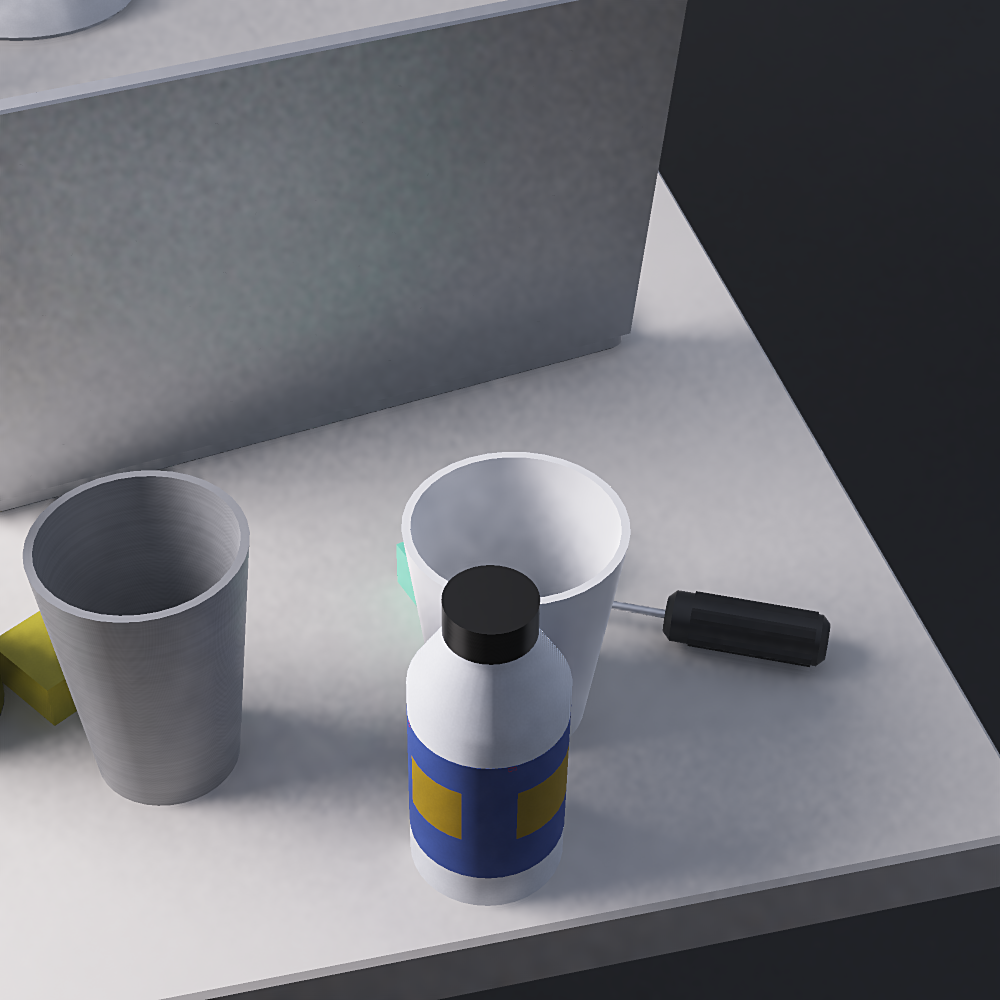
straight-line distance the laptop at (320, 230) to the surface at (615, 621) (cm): 19.1
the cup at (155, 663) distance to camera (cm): 58.7
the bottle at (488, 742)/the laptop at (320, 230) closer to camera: bottle
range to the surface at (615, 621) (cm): 71.7
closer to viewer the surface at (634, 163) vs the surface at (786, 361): surface at (634, 163)
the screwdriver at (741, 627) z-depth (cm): 69.0
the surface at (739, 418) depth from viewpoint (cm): 81.3
